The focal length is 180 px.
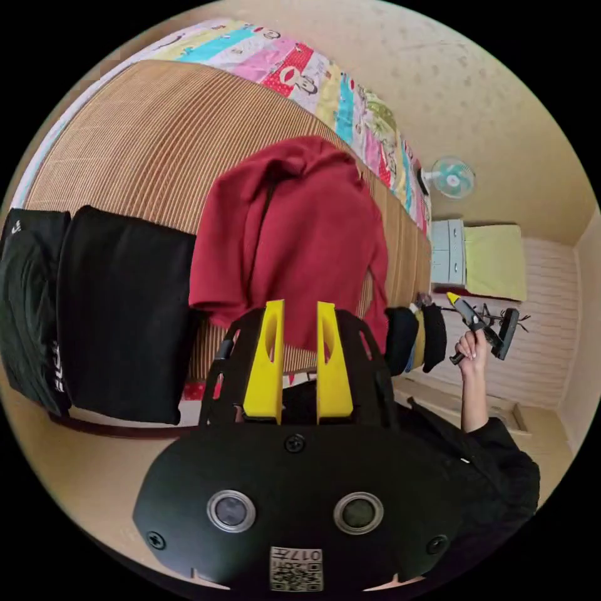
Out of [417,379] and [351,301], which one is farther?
[417,379]

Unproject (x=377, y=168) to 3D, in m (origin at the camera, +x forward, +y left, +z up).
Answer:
(0.617, -0.341, 0.631)

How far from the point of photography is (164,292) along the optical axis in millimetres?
208

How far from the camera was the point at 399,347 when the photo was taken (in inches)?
26.58

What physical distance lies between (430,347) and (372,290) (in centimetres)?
50.2

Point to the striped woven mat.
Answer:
(144, 138)

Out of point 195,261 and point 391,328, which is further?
point 391,328

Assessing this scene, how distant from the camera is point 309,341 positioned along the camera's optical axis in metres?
0.428

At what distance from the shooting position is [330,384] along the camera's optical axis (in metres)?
0.072

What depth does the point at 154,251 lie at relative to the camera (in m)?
0.193

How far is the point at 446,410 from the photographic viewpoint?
119.1 cm

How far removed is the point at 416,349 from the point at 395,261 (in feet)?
1.457

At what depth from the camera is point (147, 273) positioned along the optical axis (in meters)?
0.190

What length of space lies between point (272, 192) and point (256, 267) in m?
0.166

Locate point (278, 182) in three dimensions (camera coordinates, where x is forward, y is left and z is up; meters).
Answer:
(0.317, 0.051, 0.263)

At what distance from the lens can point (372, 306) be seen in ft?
1.962

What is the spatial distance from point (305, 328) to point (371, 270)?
337 mm

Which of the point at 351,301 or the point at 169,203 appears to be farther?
the point at 351,301
